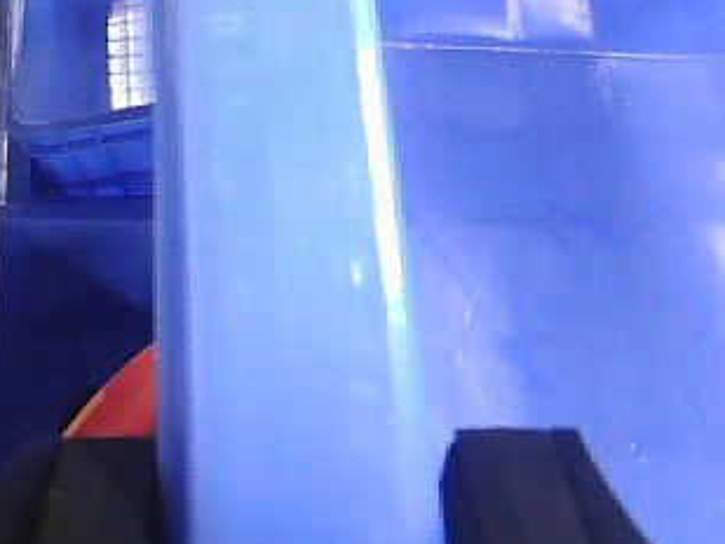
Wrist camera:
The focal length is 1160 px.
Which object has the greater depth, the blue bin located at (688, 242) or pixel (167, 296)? blue bin located at (688, 242)
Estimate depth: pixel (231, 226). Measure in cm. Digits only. 9.6
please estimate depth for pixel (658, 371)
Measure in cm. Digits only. 30.8
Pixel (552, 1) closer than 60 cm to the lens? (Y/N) Y
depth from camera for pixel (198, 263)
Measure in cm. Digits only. 9.4
